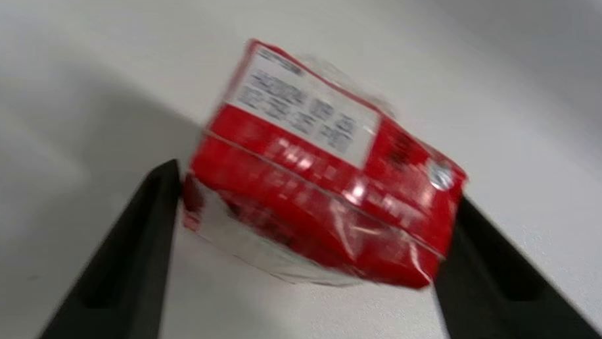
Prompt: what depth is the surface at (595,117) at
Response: 198 millimeters.

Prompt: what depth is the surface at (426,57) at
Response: 187 millimeters.

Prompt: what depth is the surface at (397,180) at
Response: 76 millimeters.

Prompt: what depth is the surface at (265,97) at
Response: 74 millimeters.

